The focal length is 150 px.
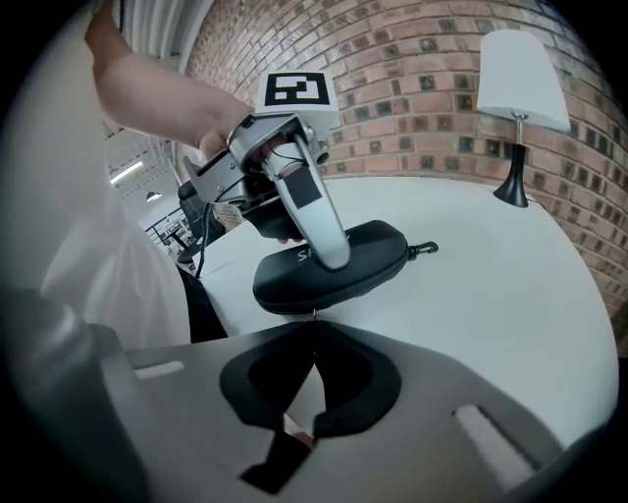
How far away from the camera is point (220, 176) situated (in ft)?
0.405

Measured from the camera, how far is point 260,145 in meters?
0.109

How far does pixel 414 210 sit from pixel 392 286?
0.192 metres

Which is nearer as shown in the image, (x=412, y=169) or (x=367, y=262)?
(x=367, y=262)

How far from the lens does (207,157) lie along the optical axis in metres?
0.124

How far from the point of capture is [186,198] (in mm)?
1343

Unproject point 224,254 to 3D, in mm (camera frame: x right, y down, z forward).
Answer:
(-209, 11, 307)

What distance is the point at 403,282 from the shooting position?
0.146 m

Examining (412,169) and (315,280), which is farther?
(412,169)

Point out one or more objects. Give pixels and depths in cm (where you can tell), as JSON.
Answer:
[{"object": "case", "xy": [364, 259], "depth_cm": 12.6}, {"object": "white shade", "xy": [519, 88]}, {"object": "brick wall", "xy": [412, 88]}]

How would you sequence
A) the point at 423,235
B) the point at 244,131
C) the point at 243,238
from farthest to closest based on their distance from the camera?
the point at 243,238
the point at 423,235
the point at 244,131

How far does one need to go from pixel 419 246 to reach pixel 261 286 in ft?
0.649

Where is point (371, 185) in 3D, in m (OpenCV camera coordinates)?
(0.174, -0.204, 0.431)

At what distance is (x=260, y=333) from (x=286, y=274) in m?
0.068

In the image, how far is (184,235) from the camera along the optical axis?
2.639 m

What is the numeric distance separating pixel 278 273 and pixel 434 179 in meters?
0.521

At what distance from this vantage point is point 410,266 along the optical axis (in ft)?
0.519

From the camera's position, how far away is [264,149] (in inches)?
4.47
